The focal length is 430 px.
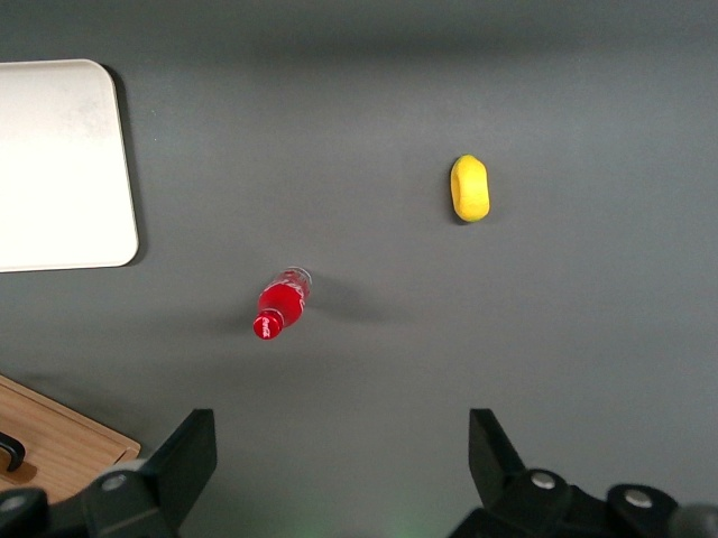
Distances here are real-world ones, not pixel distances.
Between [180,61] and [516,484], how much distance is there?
24.49 inches

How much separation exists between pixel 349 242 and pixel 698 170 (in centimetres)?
49.3

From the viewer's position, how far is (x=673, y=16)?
554 mm

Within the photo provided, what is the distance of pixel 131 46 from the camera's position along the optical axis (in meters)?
0.551

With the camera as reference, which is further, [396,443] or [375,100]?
[396,443]

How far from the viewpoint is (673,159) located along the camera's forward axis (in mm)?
589

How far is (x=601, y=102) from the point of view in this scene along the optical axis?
573mm

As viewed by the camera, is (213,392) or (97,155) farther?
(213,392)

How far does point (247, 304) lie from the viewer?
0.620 m

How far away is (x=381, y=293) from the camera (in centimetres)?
62.0

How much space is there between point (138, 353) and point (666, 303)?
781 mm

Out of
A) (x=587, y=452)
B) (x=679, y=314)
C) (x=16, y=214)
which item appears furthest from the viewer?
(x=587, y=452)

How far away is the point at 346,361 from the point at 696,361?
530 millimetres

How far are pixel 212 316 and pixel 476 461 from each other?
55.3 centimetres

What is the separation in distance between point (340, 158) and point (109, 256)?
35.1 cm

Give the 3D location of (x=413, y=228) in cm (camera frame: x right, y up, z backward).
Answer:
(6.8, 5.8, -60.2)

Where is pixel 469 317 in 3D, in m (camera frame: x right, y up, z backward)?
(0.153, -0.070, -0.628)

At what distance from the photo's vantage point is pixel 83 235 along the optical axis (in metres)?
0.596

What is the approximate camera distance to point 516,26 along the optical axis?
55.3 cm

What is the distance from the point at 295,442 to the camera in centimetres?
66.4

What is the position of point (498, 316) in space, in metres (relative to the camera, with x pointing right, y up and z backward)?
(0.196, -0.069, -0.629)

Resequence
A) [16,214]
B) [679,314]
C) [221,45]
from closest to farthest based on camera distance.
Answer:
[221,45]
[16,214]
[679,314]

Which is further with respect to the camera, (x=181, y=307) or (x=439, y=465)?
(x=439, y=465)
